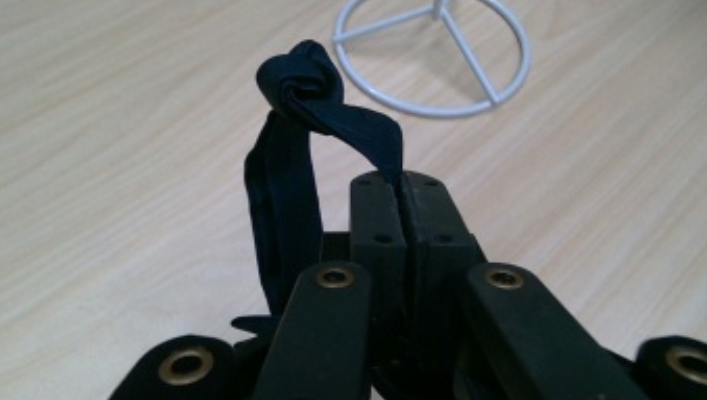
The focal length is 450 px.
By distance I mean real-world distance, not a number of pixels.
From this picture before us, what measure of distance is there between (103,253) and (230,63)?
0.15 meters

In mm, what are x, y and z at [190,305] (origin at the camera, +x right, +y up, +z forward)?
(-81, -53, 226)

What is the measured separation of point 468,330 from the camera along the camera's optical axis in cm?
7.9

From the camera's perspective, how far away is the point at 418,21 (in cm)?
33.3

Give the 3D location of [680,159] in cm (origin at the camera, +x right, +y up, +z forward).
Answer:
(20.7, 2.6, 28.0)

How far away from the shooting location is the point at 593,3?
35.2 cm

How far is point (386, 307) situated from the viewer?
0.09 meters

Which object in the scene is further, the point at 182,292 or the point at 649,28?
the point at 649,28

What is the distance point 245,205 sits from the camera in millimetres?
255

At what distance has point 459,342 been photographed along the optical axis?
0.273 feet

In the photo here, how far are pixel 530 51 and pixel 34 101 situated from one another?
1.087 feet

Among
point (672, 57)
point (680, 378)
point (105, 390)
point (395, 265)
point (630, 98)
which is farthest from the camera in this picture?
point (672, 57)

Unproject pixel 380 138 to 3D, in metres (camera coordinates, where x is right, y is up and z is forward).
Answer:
(0.008, 0.017, 0.127)

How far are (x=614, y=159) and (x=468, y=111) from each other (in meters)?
0.10

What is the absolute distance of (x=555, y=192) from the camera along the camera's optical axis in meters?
0.27

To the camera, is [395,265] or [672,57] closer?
[395,265]

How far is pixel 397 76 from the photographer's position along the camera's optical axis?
30.6cm

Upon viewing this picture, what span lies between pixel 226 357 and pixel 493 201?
0.22 metres

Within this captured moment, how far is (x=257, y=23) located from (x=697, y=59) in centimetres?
32.1

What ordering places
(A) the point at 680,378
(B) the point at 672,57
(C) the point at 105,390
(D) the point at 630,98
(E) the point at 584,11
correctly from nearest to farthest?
(A) the point at 680,378 → (C) the point at 105,390 → (D) the point at 630,98 → (B) the point at 672,57 → (E) the point at 584,11

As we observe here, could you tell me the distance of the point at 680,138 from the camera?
0.29 metres

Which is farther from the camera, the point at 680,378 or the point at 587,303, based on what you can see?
the point at 587,303

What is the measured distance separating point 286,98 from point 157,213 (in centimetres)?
16.3
